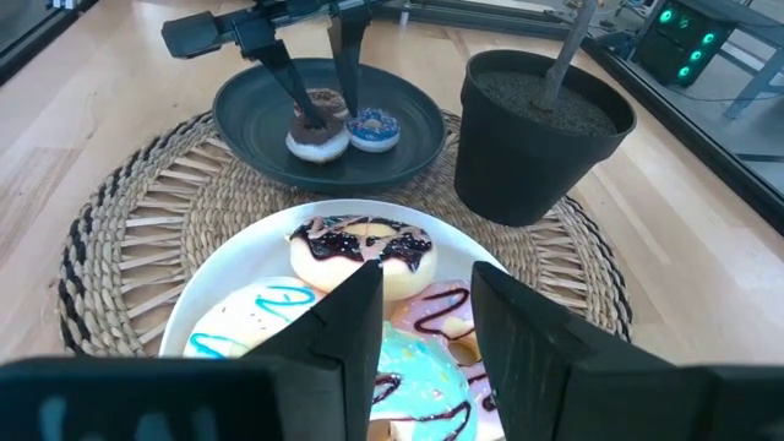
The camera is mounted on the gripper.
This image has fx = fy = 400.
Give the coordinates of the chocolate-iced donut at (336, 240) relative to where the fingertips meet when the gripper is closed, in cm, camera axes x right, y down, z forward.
(-3.8, -0.8, 8.7)
